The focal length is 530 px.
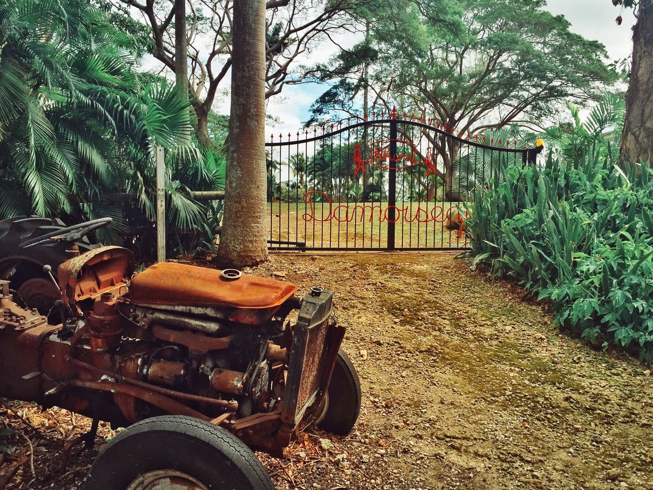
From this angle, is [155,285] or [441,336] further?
[441,336]

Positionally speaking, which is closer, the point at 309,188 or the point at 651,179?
the point at 651,179

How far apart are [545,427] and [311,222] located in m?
9.99

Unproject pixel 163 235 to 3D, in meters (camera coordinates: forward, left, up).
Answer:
(6.30, 1.94, 0.11)

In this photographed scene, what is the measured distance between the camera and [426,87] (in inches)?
861

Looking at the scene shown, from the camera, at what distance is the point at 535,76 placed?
2041cm

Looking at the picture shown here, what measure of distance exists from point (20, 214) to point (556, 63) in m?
20.0

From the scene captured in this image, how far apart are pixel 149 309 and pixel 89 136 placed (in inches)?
189

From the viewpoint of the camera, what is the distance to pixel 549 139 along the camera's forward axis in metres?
12.2

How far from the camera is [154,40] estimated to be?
17342 millimetres

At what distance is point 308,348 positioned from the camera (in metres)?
2.44

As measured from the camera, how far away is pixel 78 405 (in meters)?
2.80

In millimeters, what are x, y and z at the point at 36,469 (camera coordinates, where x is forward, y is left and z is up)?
(2895, 1591, -1232)

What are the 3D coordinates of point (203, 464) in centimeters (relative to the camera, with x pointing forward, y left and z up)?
(206, 48, -86)

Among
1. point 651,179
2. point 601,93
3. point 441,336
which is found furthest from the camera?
point 601,93

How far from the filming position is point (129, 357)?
2.62 m

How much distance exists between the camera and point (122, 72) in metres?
7.58

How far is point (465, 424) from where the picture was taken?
3755 mm

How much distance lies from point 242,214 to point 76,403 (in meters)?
4.61

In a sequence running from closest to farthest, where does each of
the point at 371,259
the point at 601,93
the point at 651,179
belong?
the point at 651,179, the point at 371,259, the point at 601,93

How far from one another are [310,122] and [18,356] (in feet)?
64.6

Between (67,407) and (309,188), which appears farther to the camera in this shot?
(309,188)

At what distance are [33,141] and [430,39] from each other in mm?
16660
